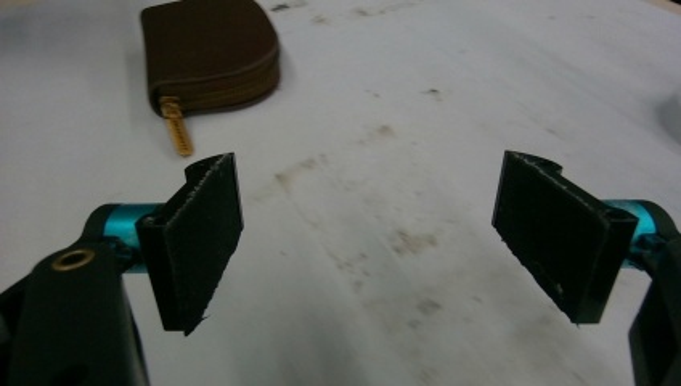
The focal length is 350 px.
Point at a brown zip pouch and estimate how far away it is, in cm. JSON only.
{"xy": [211, 42], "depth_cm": 22.1}
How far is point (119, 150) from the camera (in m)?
0.202
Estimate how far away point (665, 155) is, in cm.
19.4
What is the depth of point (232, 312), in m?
0.144
